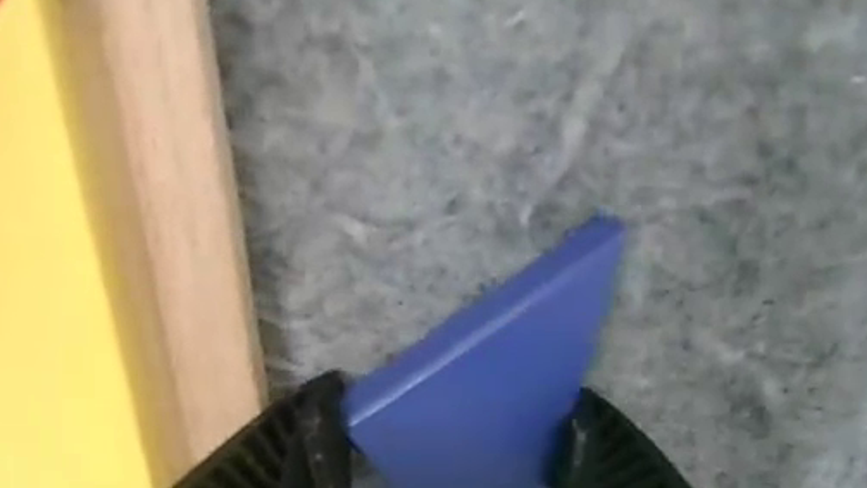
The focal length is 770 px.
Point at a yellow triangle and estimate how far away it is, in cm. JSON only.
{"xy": [4, 416], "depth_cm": 10.7}
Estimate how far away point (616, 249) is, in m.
0.107
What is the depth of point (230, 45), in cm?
9.7
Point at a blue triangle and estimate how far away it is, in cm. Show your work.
Position in the image: (457, 421)
Opposite edges: (393, 358), (567, 413)
Size in the image = √((567 − 393)² + (413 − 358)²) = 182 px
True size ≈ 2.7 cm
Depth = focal length × true size ÷ size in the image = 770 × 2.7 ÷ 182 = 11.4 cm
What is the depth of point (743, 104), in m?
0.105
